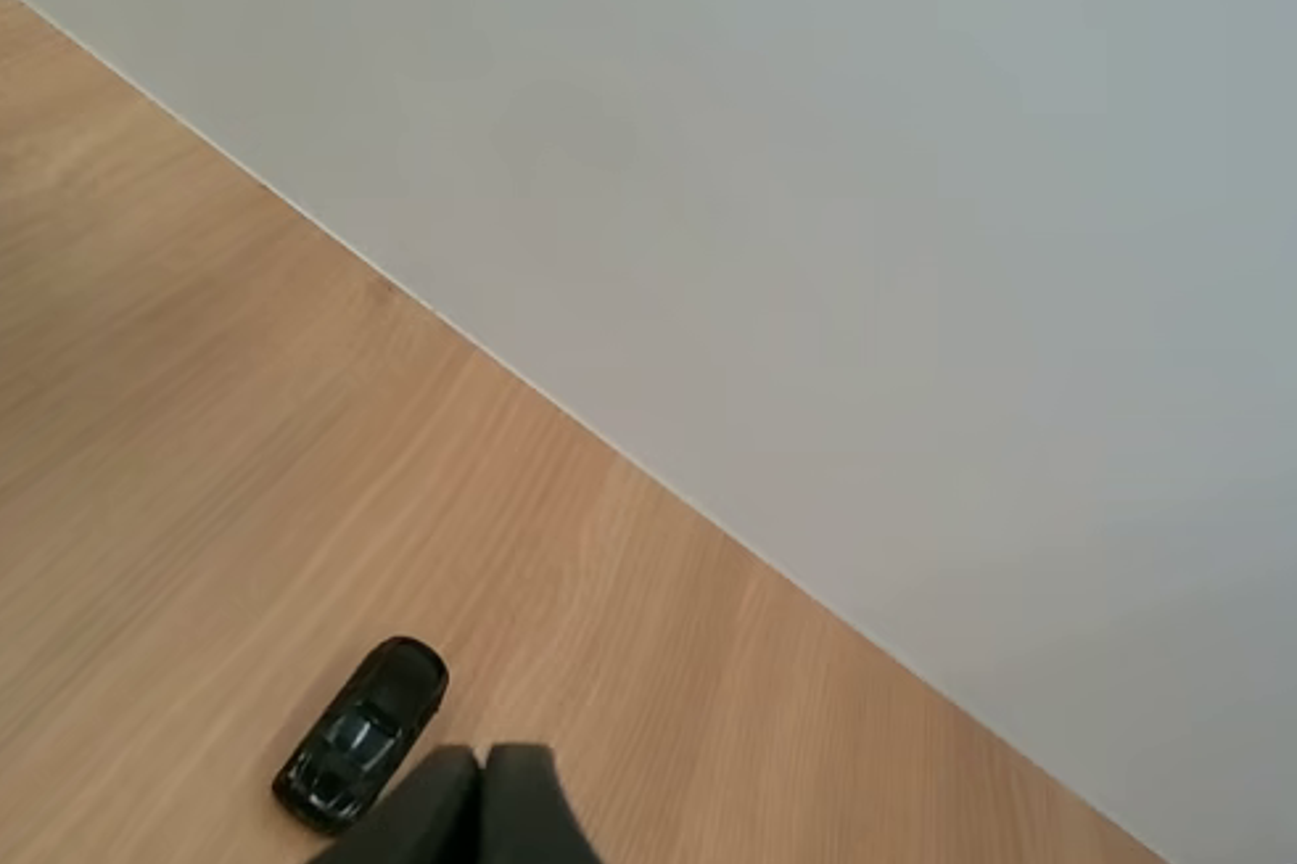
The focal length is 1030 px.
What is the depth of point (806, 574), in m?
0.49
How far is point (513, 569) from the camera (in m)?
0.40
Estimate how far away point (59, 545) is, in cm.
29.8
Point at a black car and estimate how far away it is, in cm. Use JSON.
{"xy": [331, 778], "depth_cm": 28.5}
